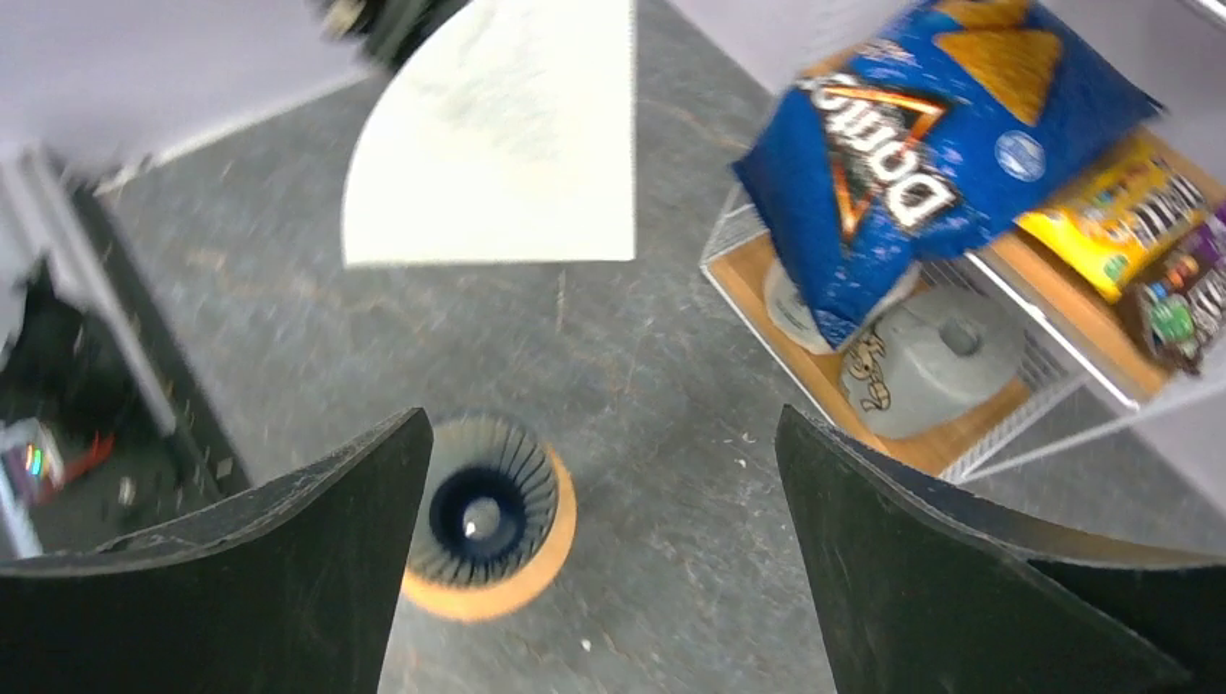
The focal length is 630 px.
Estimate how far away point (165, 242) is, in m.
0.60
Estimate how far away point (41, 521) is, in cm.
48.3
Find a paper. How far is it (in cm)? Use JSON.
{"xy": [492, 166], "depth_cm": 24.2}
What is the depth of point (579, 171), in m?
0.25
